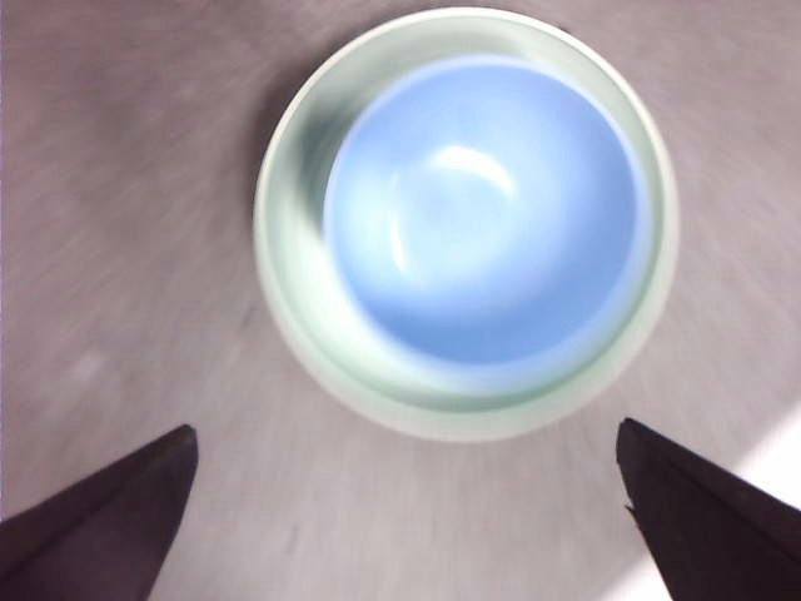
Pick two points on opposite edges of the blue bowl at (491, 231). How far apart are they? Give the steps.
Physical span ≈ 13.4 cm
Opposite edges: (453, 364), (528, 62)
Span in pixels = √((528 - 453)² + (364 - 62)²) = 311 px
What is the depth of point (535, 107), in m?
0.254
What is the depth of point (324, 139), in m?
0.269
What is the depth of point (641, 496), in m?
0.109
